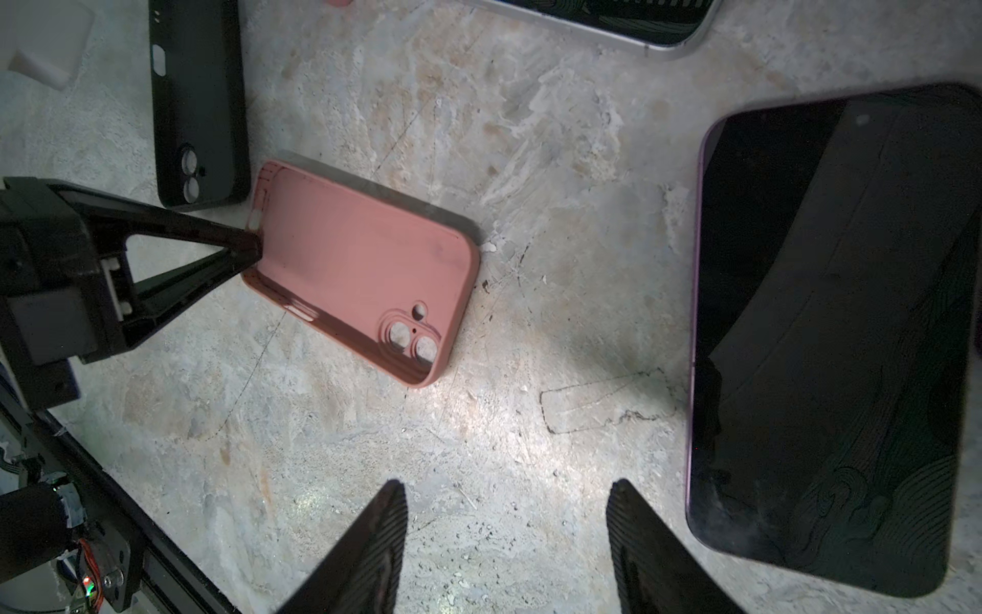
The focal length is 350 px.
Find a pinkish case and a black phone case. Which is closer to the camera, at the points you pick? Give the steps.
Pinkish case: pixel (366, 269), depth ≈ 18.7 cm
Black phone case: pixel (196, 47), depth ≈ 22.5 cm
Depths: 18.7 < 22.5
Closer to the camera: pinkish case
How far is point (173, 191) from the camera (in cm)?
23.6
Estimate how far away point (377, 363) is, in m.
0.177
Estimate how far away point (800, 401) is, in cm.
11.7
